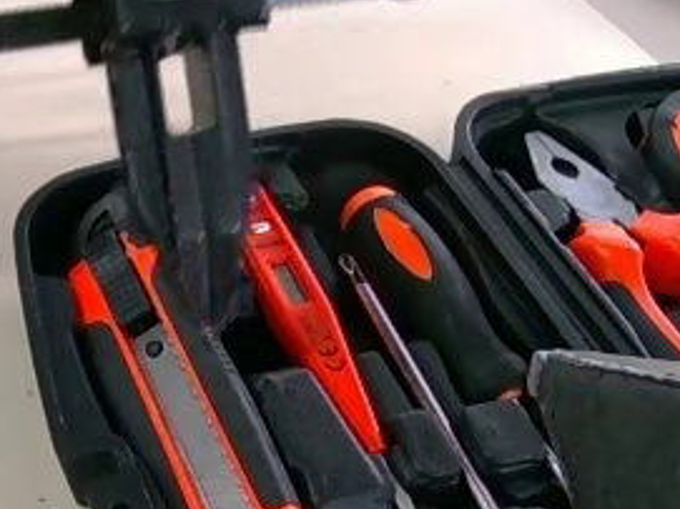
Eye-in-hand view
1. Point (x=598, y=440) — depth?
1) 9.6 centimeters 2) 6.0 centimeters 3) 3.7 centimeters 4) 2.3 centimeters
1)
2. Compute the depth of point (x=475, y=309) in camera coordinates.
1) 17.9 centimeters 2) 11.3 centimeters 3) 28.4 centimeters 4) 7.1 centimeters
3)
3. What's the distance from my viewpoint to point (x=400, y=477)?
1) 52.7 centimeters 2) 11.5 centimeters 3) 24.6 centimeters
3)
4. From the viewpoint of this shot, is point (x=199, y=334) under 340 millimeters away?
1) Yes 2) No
1)
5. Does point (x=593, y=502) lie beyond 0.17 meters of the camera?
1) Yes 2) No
2)
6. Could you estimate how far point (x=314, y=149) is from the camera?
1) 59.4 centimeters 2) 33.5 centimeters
2)
